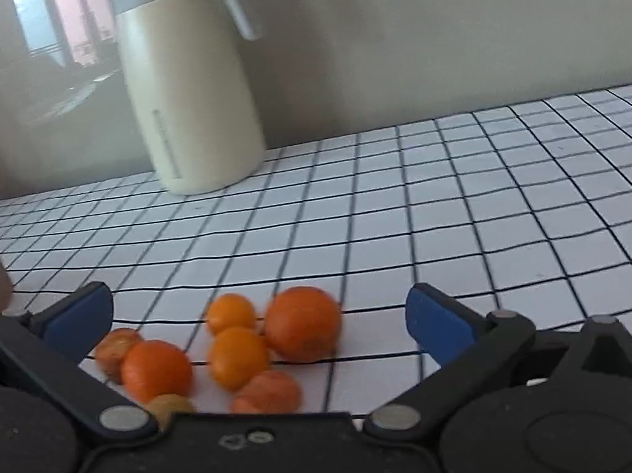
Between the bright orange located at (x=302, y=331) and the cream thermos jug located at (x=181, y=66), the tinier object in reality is the bright orange.
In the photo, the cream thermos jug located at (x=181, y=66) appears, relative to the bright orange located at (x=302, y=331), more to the left.
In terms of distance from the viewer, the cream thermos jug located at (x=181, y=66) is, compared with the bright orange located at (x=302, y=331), farther.
